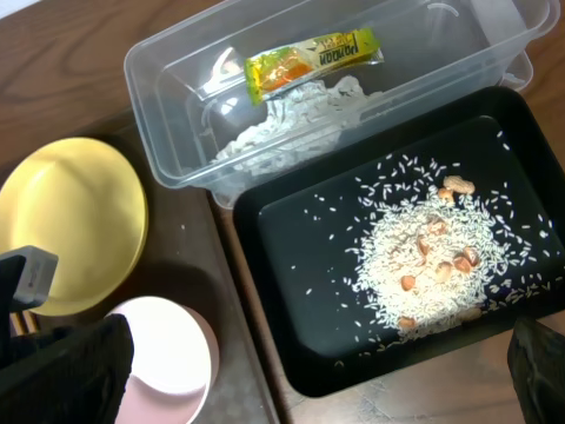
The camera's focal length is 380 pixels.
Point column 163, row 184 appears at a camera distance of 29.7 cm.
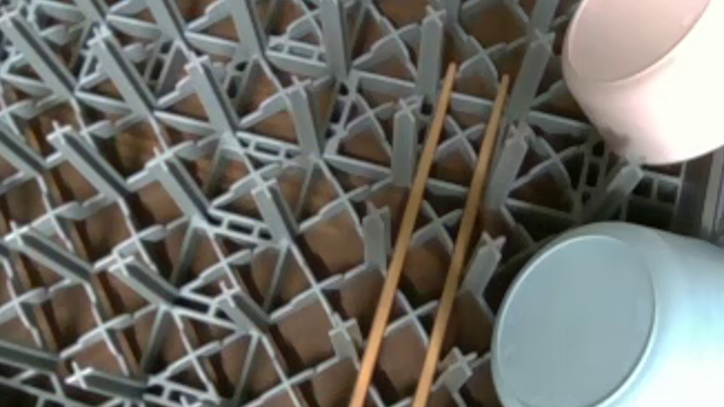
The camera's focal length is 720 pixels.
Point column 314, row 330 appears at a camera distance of 39.6 cm.
